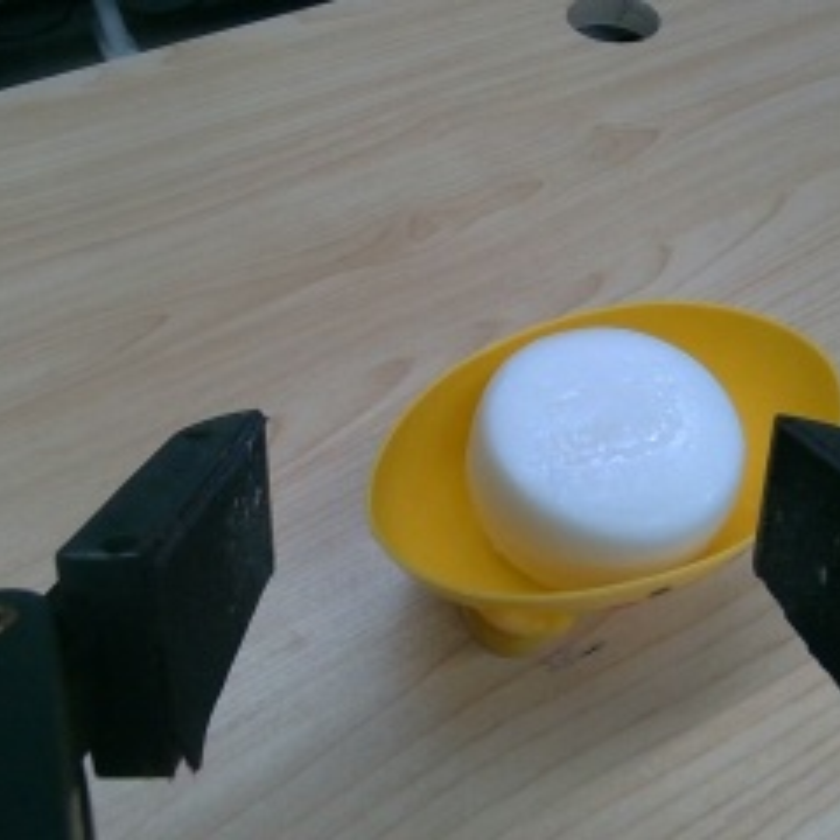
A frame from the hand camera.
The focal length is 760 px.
Which direction, right or left, would a robot push the yellow dish located at (771, 369) to get it to the white soap?
(1) left
(2) right
Answer: (1) left
Robot gripper fingers open to 13 centimetres: is the white soap too wide to fit between them?
(1) No
(2) Yes
Answer: (1) No
